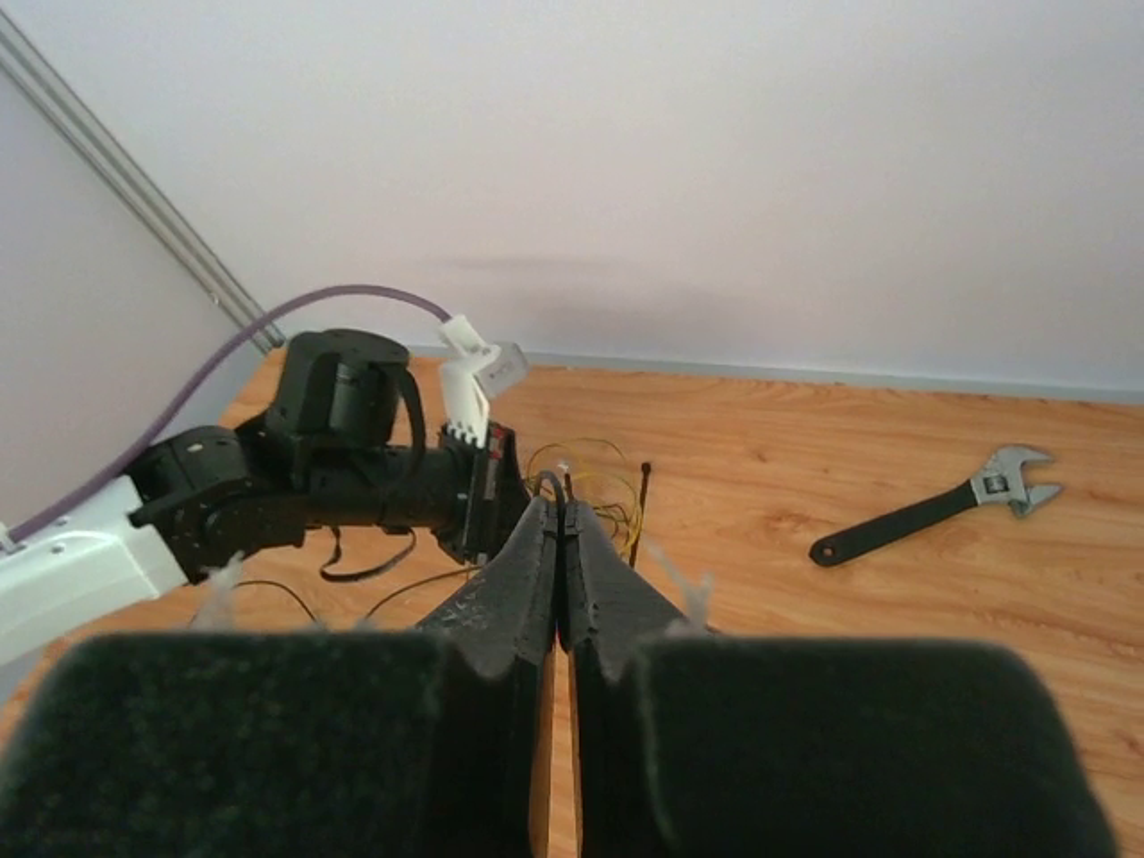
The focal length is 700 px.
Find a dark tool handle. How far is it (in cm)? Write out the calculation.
Location: (896, 526)
Opposite edges: (813, 558), (972, 495)
Size in pixels = sqrt((972 - 813)**2 + (558 - 495)**2) = 171 px
Actual size ~ 12.9 cm
Distance = focal length * actual size / size in pixels = 700 * 12.9 / 171 = 52.8 cm
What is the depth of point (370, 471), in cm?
44.1
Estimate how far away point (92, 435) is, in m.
0.827
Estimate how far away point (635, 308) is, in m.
0.690
